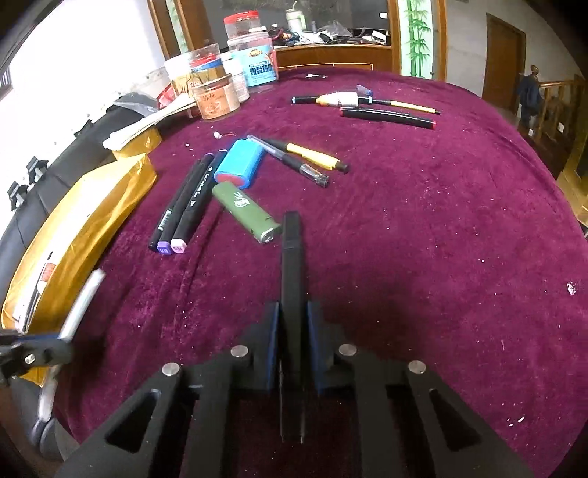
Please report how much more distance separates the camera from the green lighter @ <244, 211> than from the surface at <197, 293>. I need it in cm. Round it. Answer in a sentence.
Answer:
The gap is 2 centimetres.
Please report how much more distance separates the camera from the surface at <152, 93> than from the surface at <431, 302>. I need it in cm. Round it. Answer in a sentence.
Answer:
The gap is 108 centimetres.
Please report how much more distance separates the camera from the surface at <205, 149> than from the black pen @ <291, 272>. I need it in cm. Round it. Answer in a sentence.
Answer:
The gap is 16 centimetres.
